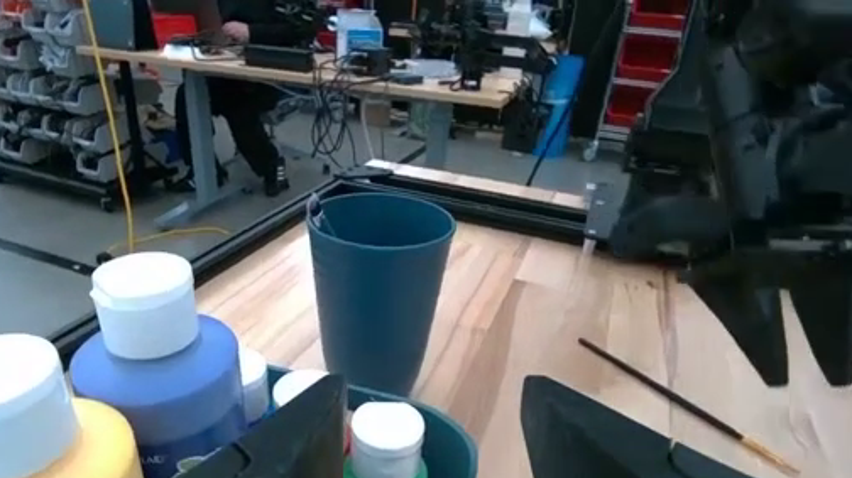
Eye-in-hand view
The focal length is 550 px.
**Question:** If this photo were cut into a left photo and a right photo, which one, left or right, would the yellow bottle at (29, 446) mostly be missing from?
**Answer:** right

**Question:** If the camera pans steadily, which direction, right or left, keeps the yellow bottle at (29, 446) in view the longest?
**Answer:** left

